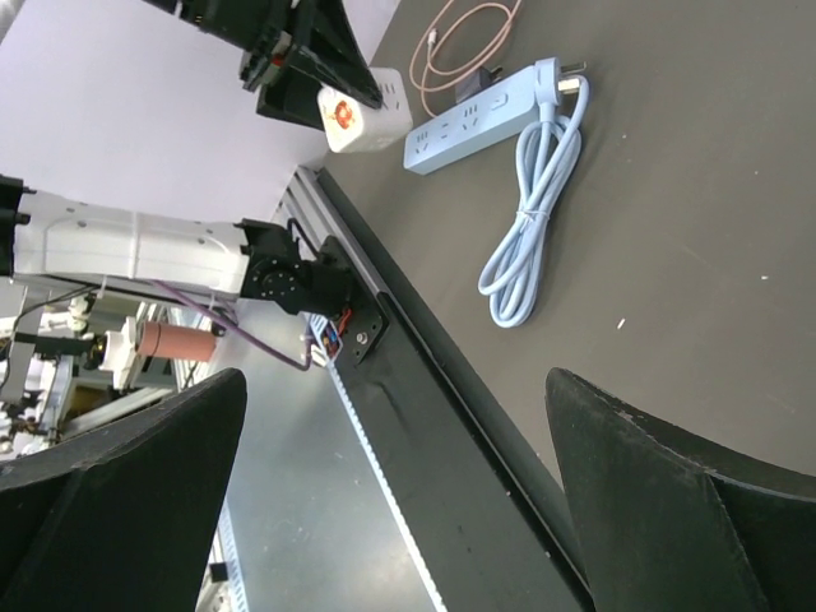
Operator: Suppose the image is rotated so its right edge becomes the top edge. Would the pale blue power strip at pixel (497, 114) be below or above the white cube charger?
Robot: above
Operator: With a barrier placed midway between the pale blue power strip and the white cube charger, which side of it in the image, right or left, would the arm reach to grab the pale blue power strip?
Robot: right
